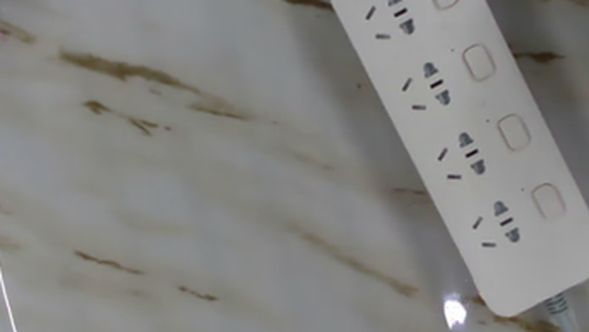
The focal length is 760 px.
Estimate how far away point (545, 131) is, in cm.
41.4
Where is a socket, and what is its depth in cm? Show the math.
Pixel: (412, 9)
Endpoints: (410, 151), (529, 91)
Apparent size = √((529 − 410)² + (151 − 91)²) = 133 px
Actual size ≈ 7.2 cm
Depth = focal length × actual size / apparent size = 760 × 7.2 / 133 = 41.1 cm
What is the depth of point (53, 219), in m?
0.441
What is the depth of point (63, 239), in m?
0.442
